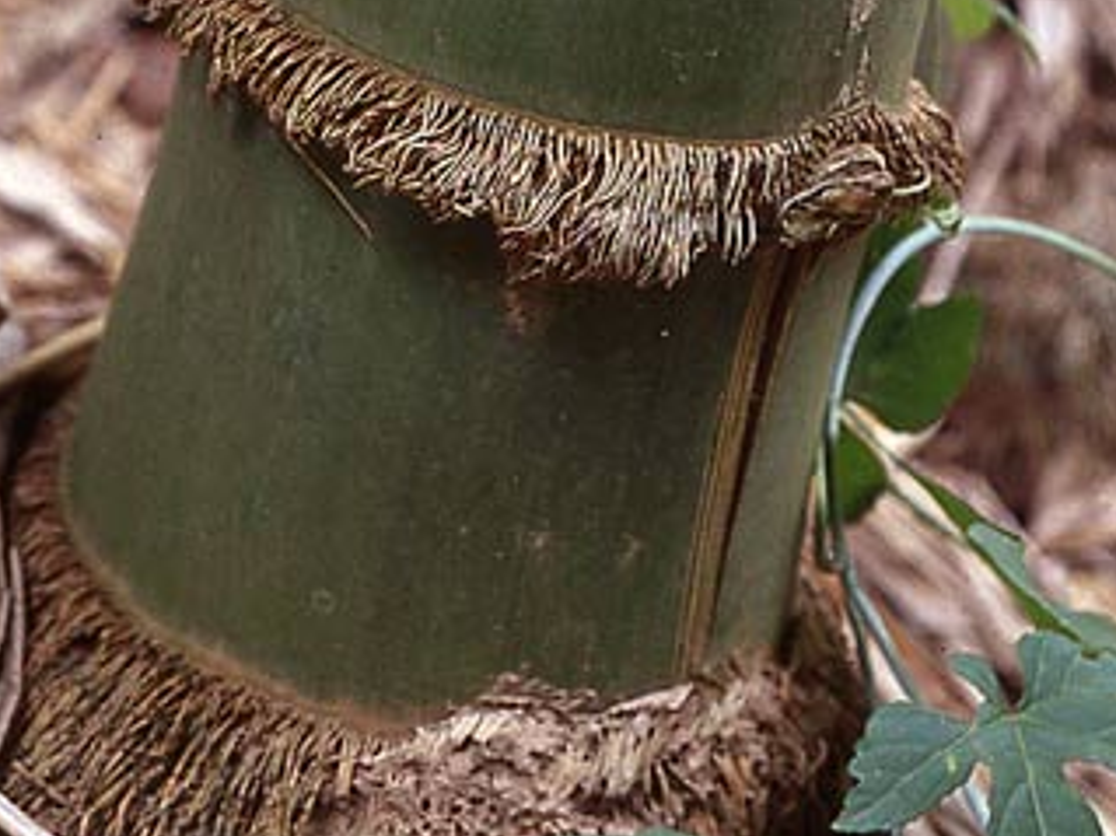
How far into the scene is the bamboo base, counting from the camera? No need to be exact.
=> 31 in
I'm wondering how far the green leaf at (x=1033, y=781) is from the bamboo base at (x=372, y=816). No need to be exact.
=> 6 in
